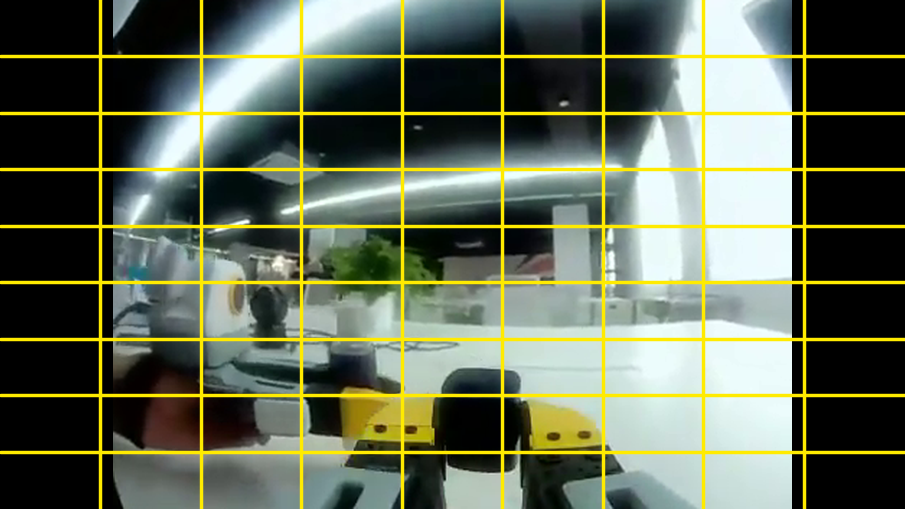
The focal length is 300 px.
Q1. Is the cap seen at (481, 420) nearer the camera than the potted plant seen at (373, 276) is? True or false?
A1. true

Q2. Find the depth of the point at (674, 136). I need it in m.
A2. 2.06 meters

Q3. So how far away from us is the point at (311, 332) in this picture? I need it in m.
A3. 0.81 meters

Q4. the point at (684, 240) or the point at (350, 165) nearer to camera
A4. the point at (684, 240)

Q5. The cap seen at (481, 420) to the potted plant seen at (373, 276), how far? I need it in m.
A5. 0.85 meters

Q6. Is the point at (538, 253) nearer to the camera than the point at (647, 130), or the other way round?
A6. the point at (647, 130)

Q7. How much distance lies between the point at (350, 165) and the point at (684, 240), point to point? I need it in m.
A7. 3.96 meters

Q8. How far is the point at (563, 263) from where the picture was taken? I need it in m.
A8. 4.66 meters

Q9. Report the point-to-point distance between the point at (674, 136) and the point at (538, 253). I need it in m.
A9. 3.16 meters

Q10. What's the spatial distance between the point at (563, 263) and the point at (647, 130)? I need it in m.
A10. 2.49 meters

